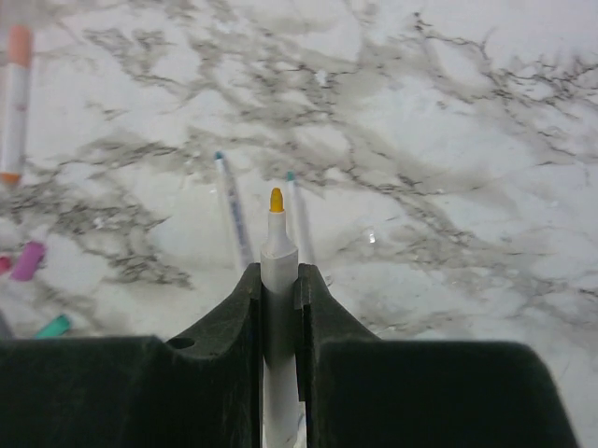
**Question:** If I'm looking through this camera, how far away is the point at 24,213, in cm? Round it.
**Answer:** Around 29 cm.

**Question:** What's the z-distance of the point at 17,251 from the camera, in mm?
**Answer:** It's roughly 293 mm from the lens.

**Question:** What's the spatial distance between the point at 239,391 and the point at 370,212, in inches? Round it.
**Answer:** Approximately 8 in.

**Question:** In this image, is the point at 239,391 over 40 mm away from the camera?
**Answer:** yes

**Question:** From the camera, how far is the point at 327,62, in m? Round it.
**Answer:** Approximately 0.27 m.

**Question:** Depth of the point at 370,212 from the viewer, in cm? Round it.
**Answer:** That's 27 cm.

